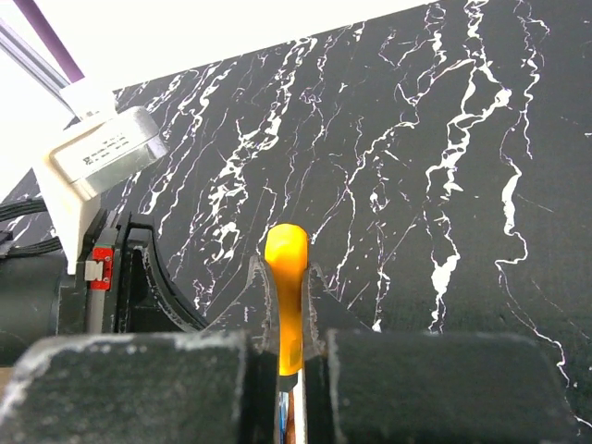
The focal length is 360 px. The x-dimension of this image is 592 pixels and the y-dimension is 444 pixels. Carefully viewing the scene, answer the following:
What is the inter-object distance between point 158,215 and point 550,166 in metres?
0.357

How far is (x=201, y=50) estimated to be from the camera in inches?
22.31

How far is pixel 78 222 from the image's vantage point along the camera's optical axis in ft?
0.481

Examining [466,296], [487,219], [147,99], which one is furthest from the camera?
[147,99]

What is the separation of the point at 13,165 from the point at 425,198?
73.5cm

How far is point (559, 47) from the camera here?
0.959 feet

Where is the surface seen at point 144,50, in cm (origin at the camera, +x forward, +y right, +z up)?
(60.0, -25.9, 29.4)

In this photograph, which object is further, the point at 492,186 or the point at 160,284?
the point at 492,186

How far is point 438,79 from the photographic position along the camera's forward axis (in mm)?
331

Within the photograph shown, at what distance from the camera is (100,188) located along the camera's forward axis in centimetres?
14.9

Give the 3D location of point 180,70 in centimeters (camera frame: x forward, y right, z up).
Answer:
(61.6, -20.3, 26.6)

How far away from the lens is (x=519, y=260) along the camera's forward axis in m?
0.211

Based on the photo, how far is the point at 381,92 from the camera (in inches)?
14.01

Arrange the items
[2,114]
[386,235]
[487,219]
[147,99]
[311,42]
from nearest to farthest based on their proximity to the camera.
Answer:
1. [487,219]
2. [386,235]
3. [311,42]
4. [147,99]
5. [2,114]

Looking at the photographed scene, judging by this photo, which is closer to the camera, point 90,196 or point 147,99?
point 90,196

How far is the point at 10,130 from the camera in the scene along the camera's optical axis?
0.652m

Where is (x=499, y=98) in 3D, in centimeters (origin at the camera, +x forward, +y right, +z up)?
(28.8, 16.0, 10.2)

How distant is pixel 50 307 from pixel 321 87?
339 millimetres

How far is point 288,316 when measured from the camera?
13.1 centimetres

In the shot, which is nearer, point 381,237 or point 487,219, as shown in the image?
point 487,219

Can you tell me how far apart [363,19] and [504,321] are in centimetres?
40.4

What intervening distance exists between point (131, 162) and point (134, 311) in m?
0.076

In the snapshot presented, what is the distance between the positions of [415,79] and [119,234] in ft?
0.985
